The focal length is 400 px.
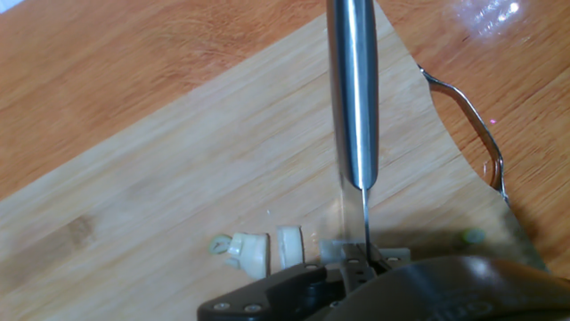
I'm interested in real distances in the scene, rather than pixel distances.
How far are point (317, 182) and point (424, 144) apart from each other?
0.077 meters

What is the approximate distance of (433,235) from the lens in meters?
0.268

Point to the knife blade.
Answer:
(353, 89)

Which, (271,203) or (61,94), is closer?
(271,203)

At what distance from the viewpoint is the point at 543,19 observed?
0.300m

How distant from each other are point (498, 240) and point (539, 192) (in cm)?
5.3

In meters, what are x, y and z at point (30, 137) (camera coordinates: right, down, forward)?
(-0.187, -0.018, 0.290)

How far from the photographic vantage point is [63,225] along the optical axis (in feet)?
0.876

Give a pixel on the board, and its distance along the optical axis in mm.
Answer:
[178,186], 270 mm

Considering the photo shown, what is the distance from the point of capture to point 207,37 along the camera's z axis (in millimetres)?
297

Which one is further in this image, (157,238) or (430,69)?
(430,69)

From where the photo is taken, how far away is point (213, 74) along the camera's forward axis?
29.5cm

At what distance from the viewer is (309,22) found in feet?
0.930

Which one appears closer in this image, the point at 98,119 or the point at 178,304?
the point at 178,304

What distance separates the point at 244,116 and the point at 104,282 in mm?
142

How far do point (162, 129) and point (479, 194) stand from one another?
21.8 centimetres

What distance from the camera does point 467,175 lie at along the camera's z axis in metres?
0.272

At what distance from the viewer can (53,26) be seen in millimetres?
298

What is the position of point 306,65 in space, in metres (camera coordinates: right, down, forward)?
(0.011, -0.067, 0.279)
